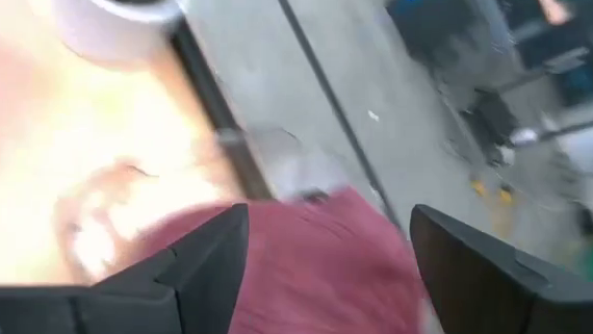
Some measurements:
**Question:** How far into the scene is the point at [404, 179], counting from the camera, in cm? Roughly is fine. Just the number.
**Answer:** 208

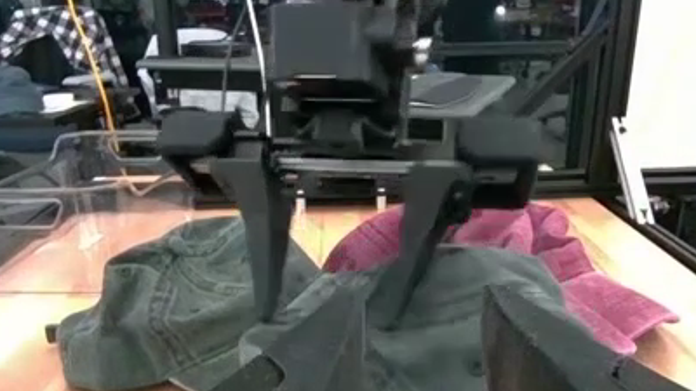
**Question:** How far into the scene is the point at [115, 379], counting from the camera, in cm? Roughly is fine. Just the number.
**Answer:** 37

